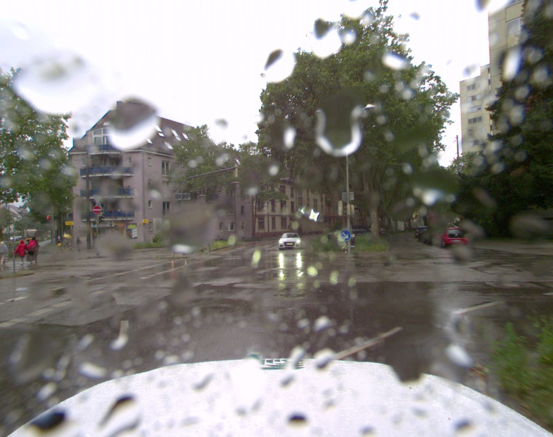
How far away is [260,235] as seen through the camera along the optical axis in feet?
219

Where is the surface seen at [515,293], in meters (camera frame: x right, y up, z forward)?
(4.94, -1.53, 7.55)

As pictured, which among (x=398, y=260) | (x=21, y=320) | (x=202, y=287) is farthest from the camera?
(x=202, y=287)

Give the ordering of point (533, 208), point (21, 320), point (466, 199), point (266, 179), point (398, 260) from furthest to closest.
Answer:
point (266, 179) > point (466, 199) > point (533, 208) > point (398, 260) > point (21, 320)

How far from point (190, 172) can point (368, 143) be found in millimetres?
24981

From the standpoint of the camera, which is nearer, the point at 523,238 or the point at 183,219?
the point at 183,219

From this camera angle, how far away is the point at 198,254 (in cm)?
2225

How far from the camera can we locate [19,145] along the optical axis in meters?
26.5

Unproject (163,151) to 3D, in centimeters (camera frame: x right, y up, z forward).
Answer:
(-1527, 895, 4808)

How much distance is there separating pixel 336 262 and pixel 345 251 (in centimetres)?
82

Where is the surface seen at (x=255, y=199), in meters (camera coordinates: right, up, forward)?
(-3.46, 3.00, 56.08)

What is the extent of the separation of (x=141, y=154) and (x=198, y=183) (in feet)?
28.5

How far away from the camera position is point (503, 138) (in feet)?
90.8

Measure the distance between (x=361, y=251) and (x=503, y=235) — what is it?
19.4 meters

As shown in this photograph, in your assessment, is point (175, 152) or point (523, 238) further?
point (175, 152)

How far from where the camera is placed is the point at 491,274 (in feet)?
34.4

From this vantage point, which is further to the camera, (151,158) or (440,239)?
(151,158)

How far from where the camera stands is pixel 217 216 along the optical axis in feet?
184

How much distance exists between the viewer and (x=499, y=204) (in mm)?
32154

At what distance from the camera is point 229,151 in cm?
4732

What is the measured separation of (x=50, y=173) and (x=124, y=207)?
16.1 m

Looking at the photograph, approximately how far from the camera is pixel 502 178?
105 ft

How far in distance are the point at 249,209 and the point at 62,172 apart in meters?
35.6
